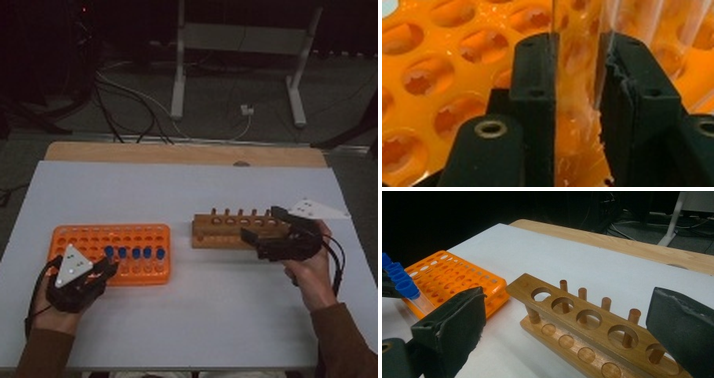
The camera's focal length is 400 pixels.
> Any idea how far pixel (530, 64) is from pixel (417, 71) in cm?
About 6.5 centimeters
> Can you estimate how far pixel (460, 140) is from pixel (487, 88) in cm?
About 6.3 centimeters
> Depth of pixel (582, 26) from the viewer in cm?
About 7.3 centimeters
> Determine the distance from pixel (631, 2) to pixel (421, 42). Report lengths in cm.
About 9.2 centimeters
> Figure out whether pixel (631, 2) or pixel (417, 71) is nearer the camera.
Pixel (631, 2)
> Of the two, pixel (421, 42) and pixel (530, 64), which one is farther back?
Pixel (421, 42)
